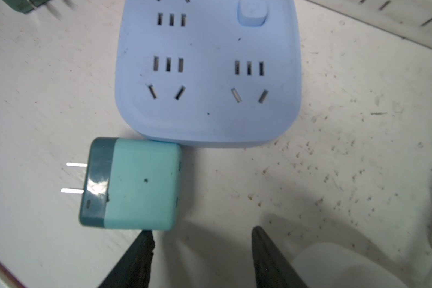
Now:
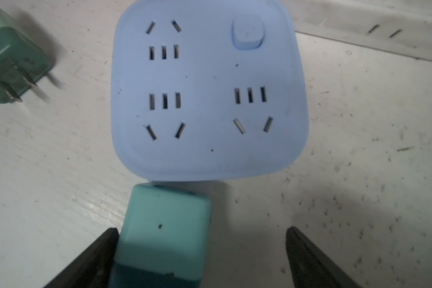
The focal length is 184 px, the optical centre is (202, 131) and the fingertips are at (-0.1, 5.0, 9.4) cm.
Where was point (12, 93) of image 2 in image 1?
[29, 0]
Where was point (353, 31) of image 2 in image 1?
out of view
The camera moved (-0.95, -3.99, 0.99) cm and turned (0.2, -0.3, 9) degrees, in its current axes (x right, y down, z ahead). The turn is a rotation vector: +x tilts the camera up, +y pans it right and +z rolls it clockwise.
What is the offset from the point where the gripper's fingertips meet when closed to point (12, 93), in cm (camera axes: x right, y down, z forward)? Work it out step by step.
In image 1: (29, 0)
Lens distortion: small, but non-square pixels can throw off triangulation
Depth ~ 11.0 cm
Right of the camera ~ -11.5 cm
Down from the camera ~ -2.1 cm
Offset = (right, down, depth) - fingertips = (-11.5, -2.1, 11.0) - (-0.1, 5.0, 9.4) = (-11.4, -7.1, 1.6) cm
Between the fingers? no
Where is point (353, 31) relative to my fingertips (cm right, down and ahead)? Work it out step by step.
In image 1: out of view, so can't triangulate
Depth ~ 11.7 cm
Right of the camera ~ 9.6 cm
Down from the camera ~ -6.0 cm
Offset = (right, down, depth) - fingertips = (9.6, -6.0, 11.7) - (-0.1, 5.0, 9.4) = (9.7, -11.0, 2.3) cm
Between the fingers? no
